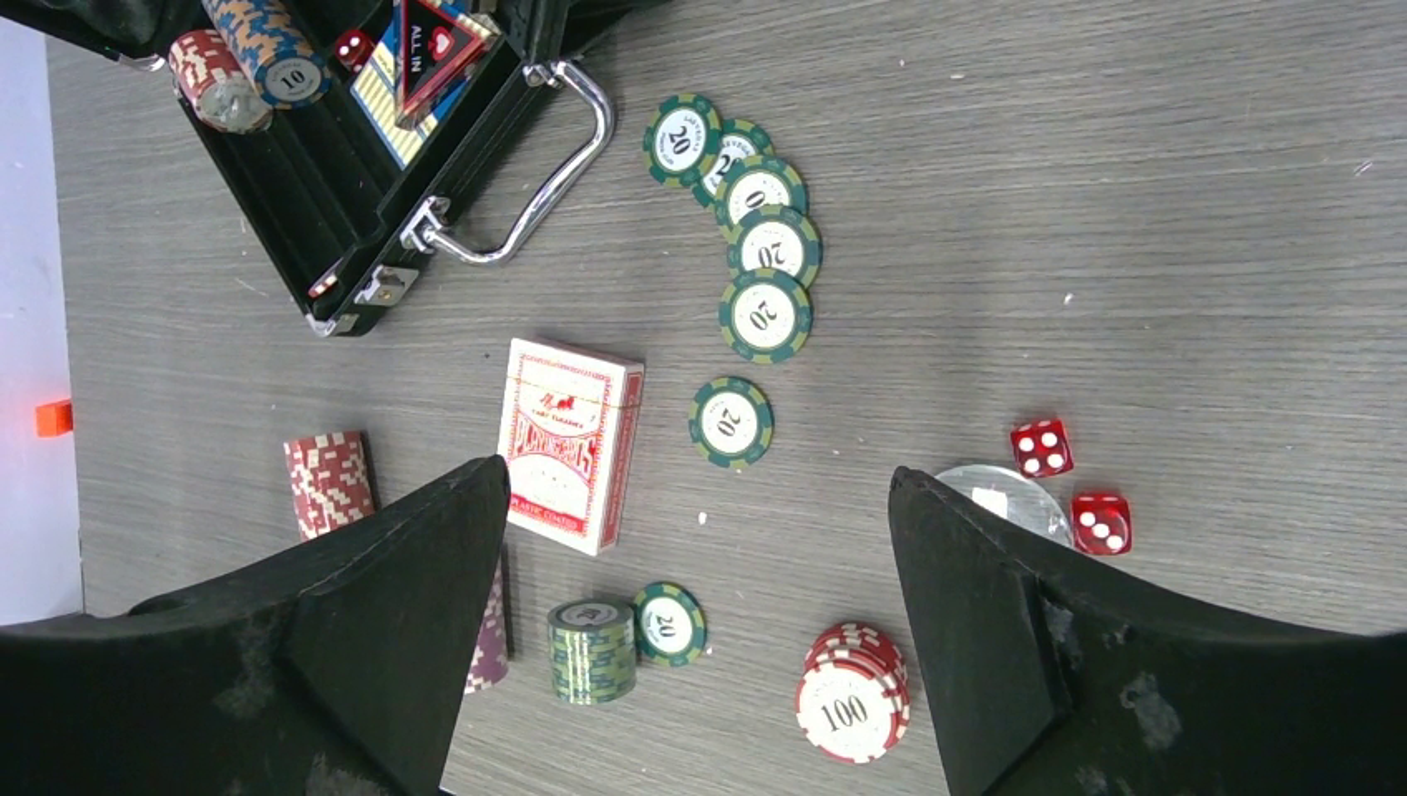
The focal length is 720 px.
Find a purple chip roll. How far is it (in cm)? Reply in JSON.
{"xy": [495, 650], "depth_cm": 36.5}
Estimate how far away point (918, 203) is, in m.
0.273
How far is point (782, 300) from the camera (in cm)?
29.4
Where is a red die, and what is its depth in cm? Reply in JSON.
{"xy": [1100, 514], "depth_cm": 23.9}
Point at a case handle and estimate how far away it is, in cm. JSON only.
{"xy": [427, 239], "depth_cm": 34.6}
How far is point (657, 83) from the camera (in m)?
0.318
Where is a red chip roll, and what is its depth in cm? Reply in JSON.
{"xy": [329, 480], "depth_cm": 39.6}
